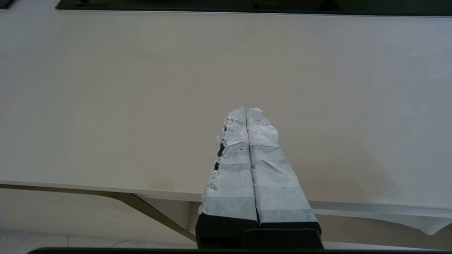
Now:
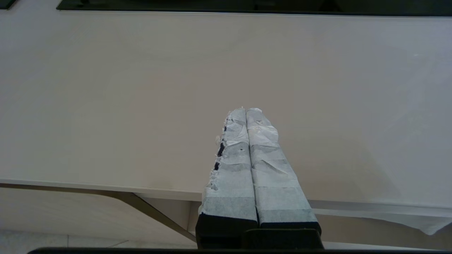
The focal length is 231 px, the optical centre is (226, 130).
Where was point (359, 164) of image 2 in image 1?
[360, 165]
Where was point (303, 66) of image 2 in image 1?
[304, 66]
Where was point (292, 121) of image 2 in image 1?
[292, 122]
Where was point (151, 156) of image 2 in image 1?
[151, 157]
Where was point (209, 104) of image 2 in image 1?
[209, 104]
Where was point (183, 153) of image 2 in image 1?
[183, 154]
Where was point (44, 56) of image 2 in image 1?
[43, 56]
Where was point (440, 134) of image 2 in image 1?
[441, 134]
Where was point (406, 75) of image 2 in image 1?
[407, 75]
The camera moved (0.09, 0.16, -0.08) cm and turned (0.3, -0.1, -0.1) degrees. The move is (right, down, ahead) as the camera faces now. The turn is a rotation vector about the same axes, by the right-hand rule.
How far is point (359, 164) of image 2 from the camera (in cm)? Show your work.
In image 1: (360, 165)
Lens distortion: small
With the camera's turn undone = (360, 165) rotated by (-0.3, 0.1, 0.1) degrees = (361, 167)
Disparity in y = 167 - 164 = 3 px, too small to triangulate
Depth ≈ 22.0 cm
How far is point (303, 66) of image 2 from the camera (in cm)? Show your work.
In image 1: (304, 66)
Lens distortion: small
With the camera's turn undone = (304, 66) rotated by (-0.3, 0.1, 0.1) degrees = (304, 67)
Disparity in x = 304 - 303 = 1 px, too small to triangulate
Depth ≈ 29.2 cm
